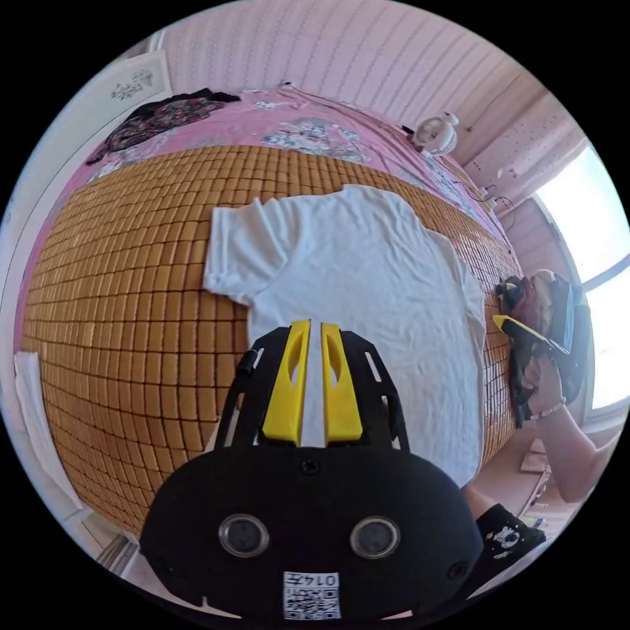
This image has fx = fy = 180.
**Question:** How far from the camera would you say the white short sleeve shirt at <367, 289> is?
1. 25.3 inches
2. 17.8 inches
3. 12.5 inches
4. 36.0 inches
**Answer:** 3. 12.5 inches

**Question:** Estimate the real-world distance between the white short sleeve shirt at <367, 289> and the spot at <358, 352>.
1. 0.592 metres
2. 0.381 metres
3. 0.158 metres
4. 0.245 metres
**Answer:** 4. 0.245 metres

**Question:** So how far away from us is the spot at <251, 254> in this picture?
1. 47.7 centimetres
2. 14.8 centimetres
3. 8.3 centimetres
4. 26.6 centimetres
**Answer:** 4. 26.6 centimetres

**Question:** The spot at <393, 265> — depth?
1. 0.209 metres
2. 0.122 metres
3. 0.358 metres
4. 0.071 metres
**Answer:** 3. 0.358 metres

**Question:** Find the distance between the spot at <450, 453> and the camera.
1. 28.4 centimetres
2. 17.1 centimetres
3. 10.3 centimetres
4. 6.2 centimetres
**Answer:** 1. 28.4 centimetres

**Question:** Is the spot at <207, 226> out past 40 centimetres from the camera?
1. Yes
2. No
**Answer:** 2. No

